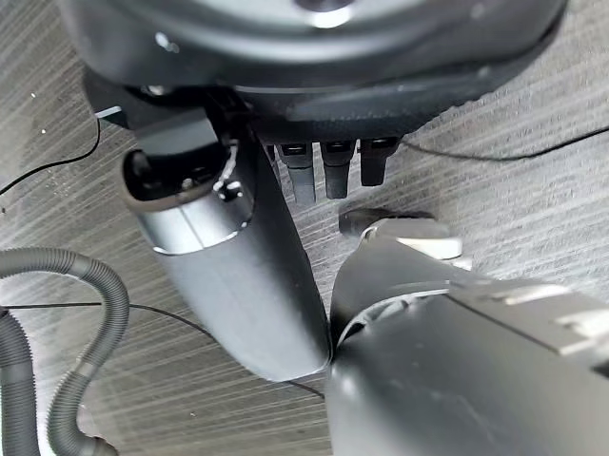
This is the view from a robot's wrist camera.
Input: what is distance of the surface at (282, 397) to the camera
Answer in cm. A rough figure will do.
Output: 72 cm, roughly.
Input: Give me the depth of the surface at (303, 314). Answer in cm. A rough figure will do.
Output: Roughly 8 cm from the viewpoint.
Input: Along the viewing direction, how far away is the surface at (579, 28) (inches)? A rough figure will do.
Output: The depth is 17 in.
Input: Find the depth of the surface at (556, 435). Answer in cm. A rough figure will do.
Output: The surface at (556, 435) sits about 9 cm away.
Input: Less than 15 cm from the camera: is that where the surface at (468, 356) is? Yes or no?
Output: yes
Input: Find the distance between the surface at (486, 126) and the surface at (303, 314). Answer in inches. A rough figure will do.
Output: Close to 23 in.
